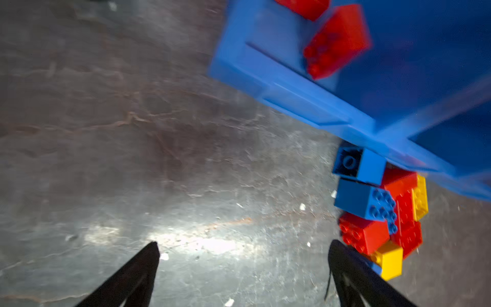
**how much to nudge the hand left or right for the small blue brick @ 360,165
A: right 12.1 centimeters
B: left 12.1 centimeters**
A: right 12.1 centimeters

**how much to nudge the hand left or right for the yellow brick @ 387,256
A: left 17.2 centimeters
B: right 17.2 centimeters**
B: right 17.2 centimeters

**Give me the depth of the yellow brick @ 387,256.
A: 92.3 centimeters
B: 9.6 centimeters
C: 43.5 centimeters
D: 20.5 centimeters**
D: 20.5 centimeters

**What distance along the pointing axis separates the jaws from the small blue brick @ 360,165?
A: 9.1 centimeters
B: 14.8 centimeters**
A: 9.1 centimeters

